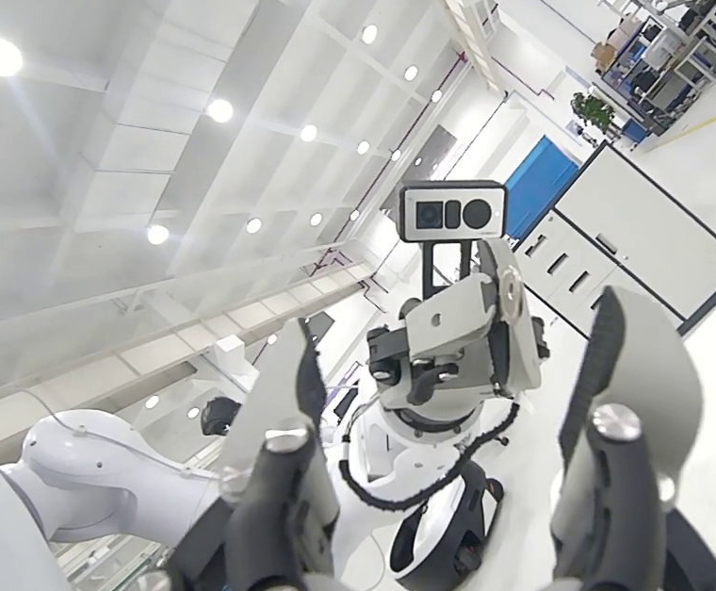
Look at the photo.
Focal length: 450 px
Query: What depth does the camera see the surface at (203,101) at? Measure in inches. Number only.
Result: 174.5
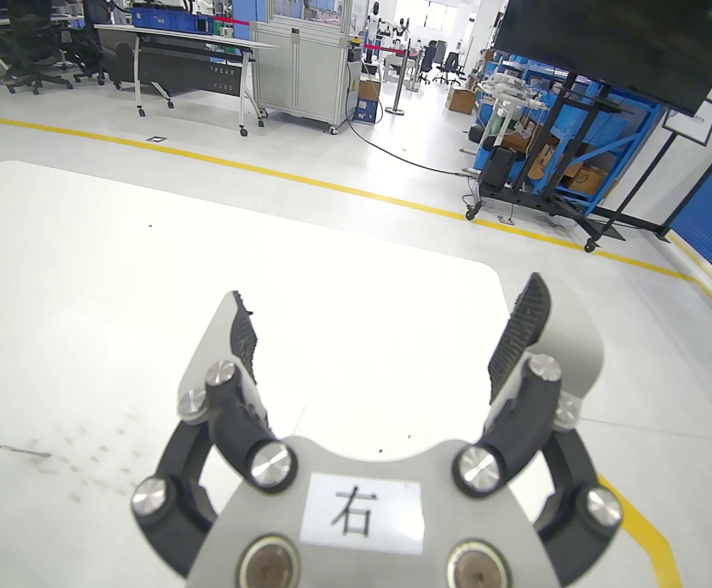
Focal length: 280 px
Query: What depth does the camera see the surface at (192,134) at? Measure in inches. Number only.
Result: 92.1
